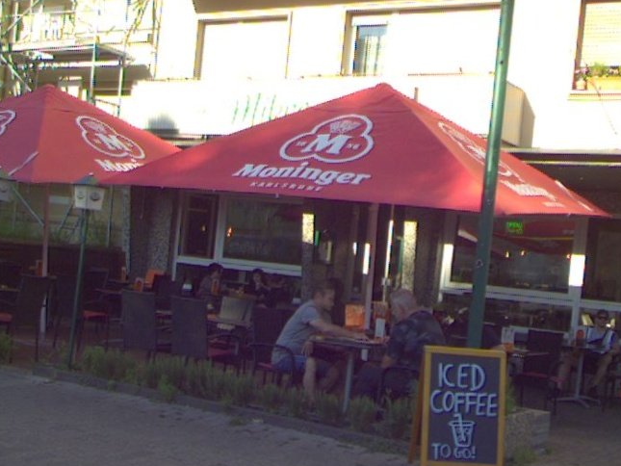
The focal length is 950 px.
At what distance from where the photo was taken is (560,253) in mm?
21448

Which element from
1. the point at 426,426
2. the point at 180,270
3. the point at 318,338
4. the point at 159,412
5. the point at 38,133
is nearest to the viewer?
the point at 426,426

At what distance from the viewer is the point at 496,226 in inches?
277

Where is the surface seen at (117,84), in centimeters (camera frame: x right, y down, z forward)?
(-377, -279, 1885)

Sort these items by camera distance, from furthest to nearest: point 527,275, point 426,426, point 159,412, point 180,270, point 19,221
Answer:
point 527,275 > point 19,221 > point 180,270 > point 159,412 > point 426,426

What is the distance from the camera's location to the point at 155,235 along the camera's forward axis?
17.9m

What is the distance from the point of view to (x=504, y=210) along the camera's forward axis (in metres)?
7.24

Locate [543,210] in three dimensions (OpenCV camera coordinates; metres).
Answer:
(2.05, -0.19, 8.36)

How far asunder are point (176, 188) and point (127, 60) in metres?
9.87

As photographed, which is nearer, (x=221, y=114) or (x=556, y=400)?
(x=556, y=400)

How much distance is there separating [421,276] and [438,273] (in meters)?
0.43

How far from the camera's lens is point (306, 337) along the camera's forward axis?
326 inches

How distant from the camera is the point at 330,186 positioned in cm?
812

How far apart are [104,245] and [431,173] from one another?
11542mm

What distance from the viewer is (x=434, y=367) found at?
20.3ft

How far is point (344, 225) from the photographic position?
16.0 m

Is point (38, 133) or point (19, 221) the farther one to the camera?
point (19, 221)

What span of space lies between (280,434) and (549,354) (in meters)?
4.76

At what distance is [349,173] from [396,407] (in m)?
2.12

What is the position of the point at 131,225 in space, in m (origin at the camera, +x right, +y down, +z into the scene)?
(-3.30, -0.12, 17.56)

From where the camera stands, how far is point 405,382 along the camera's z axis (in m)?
7.56

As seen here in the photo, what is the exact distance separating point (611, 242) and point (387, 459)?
12661 mm

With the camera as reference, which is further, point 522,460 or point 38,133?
point 38,133
